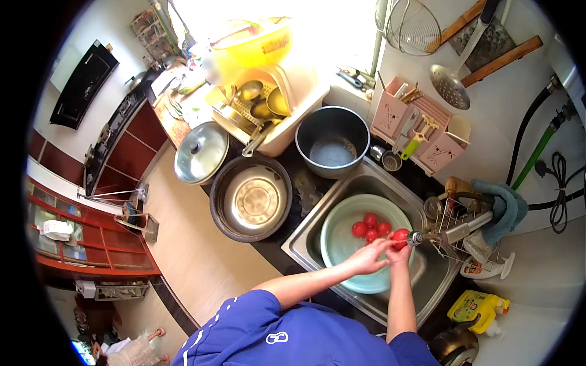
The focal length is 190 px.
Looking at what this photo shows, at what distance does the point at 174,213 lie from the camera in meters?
1.576

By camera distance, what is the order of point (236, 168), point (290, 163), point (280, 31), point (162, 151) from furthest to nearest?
point (162, 151) → point (290, 163) → point (236, 168) → point (280, 31)

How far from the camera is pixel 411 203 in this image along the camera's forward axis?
642 millimetres

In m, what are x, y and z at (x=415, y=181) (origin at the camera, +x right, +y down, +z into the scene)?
(0.379, -0.019, 0.628)

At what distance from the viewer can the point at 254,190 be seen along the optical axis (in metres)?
0.646

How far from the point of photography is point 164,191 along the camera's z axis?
1626 millimetres

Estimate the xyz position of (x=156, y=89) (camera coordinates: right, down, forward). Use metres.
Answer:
(-1.296, -0.804, 0.965)

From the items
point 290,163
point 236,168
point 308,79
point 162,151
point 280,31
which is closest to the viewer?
point 280,31

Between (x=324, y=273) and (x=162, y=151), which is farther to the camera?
(x=162, y=151)

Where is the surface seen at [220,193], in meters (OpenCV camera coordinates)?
(-0.328, 0.023, 0.600)

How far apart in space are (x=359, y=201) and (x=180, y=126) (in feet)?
3.251

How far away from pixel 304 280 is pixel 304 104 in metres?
0.493

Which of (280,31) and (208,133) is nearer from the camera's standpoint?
(280,31)

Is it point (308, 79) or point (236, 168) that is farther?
point (236, 168)

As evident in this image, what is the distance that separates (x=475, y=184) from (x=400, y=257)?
0.988 feet

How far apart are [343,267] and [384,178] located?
1.322ft

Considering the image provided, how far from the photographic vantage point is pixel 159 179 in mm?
1690

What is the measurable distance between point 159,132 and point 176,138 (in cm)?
120.7

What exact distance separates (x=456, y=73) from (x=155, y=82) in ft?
6.478

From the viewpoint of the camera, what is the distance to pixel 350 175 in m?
0.674

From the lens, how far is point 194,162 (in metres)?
0.674

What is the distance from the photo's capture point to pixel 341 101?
2.081ft

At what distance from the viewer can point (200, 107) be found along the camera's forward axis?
70.9 centimetres
